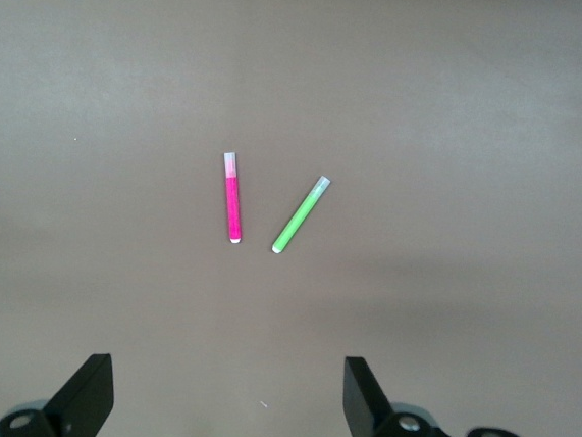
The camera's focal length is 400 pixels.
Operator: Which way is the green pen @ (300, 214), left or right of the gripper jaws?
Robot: Right.
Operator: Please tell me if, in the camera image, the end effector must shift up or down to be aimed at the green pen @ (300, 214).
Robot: Up.
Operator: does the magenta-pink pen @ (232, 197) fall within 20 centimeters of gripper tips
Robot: No.
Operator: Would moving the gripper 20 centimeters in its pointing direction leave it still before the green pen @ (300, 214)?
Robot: Yes.
